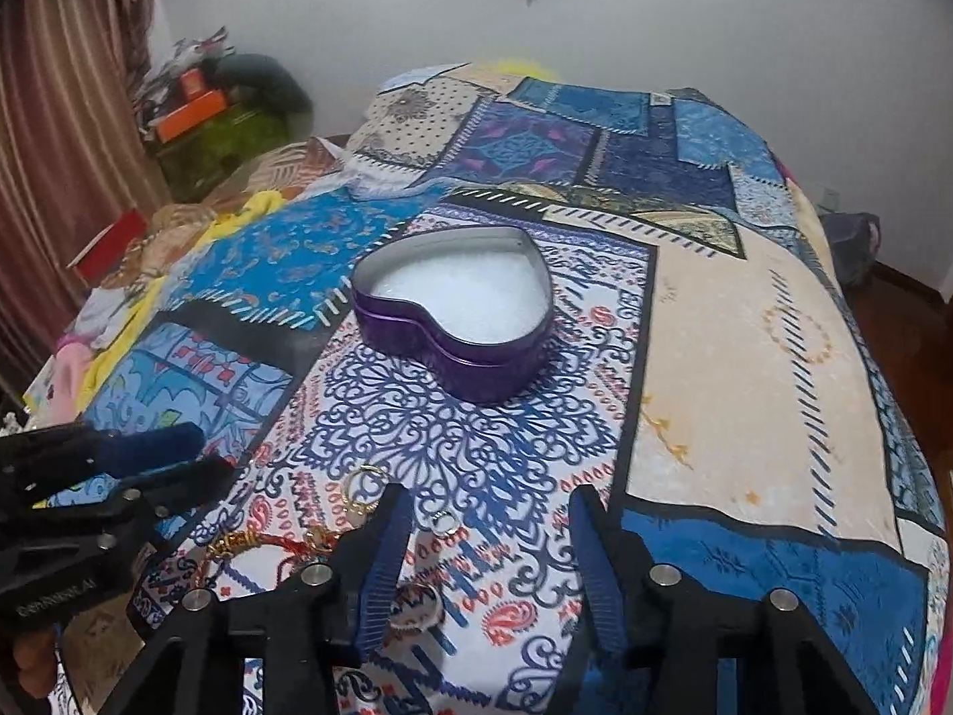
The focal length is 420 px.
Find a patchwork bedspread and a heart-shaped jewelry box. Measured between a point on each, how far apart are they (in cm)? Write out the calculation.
Patchwork bedspread: pixel (712, 387), depth ≈ 18.5 cm
Heart-shaped jewelry box: pixel (462, 302), depth ≈ 18.6 cm
Difference across the image ≈ 12.9 cm
Depth difference = 18.6 - 18.5 = 0.1 cm
Total distance = sqrt(difference across the image^2 + depth difference^2) = sqrt(12.9^2 + 0.1^2) = 12.9 cm
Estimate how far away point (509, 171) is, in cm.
46.4
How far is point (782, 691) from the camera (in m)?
0.039
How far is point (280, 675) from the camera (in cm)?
4.9
